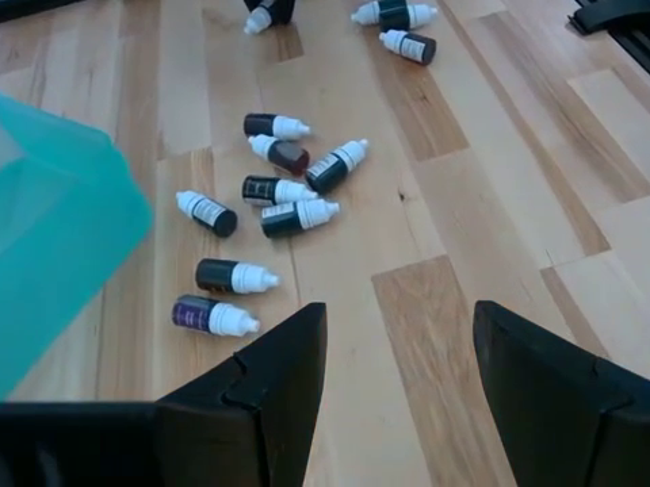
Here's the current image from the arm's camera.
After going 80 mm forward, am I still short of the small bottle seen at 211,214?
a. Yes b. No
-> a
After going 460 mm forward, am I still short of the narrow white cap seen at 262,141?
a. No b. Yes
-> a
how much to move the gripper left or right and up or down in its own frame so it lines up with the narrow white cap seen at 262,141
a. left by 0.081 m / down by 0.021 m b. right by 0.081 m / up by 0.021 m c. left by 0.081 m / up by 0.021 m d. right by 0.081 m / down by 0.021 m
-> c
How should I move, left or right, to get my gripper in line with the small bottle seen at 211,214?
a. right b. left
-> b
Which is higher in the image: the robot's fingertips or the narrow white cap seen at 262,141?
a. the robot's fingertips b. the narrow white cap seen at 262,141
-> b
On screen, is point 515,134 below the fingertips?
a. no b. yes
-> a
